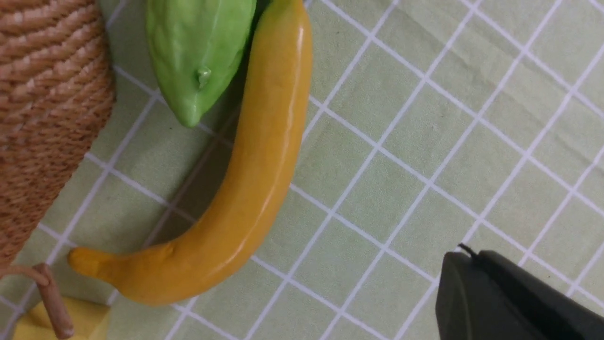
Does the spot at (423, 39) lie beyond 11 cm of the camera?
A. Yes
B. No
A
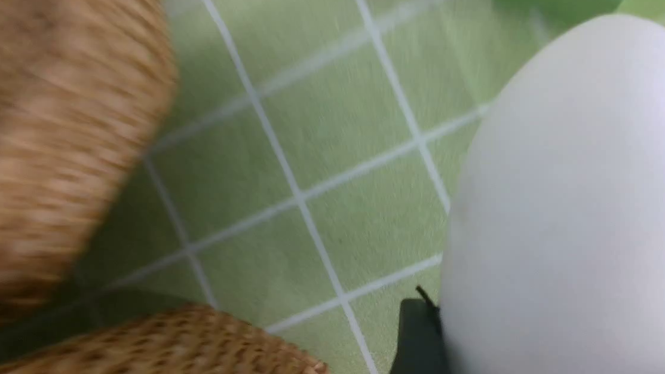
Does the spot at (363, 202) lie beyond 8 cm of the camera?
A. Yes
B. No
A
